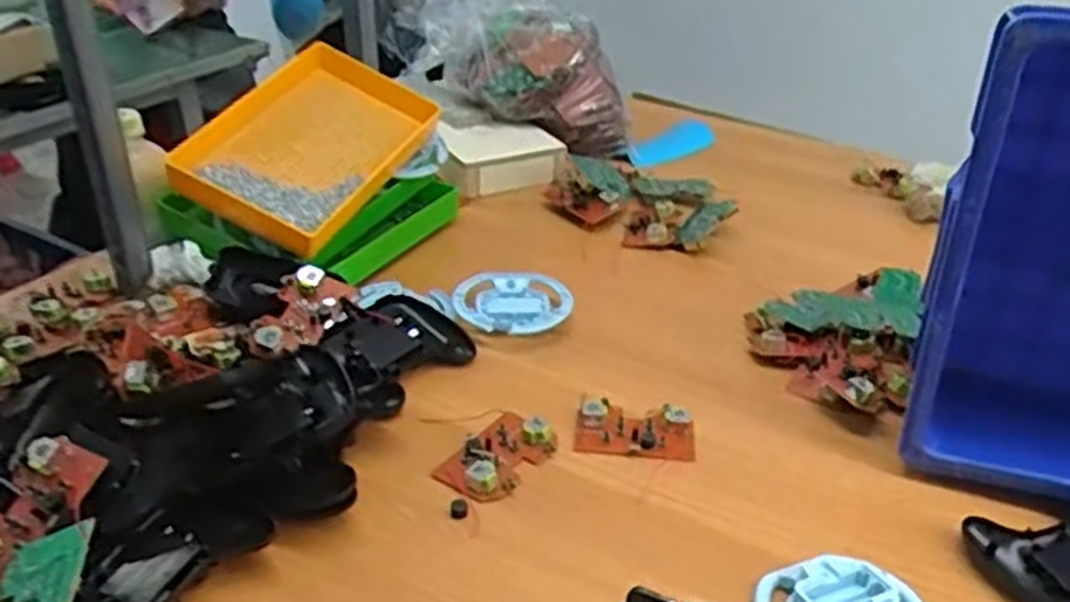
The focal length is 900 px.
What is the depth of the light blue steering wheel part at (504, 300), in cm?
81.9
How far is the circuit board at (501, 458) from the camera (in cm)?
65.5
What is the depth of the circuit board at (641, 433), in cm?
68.9
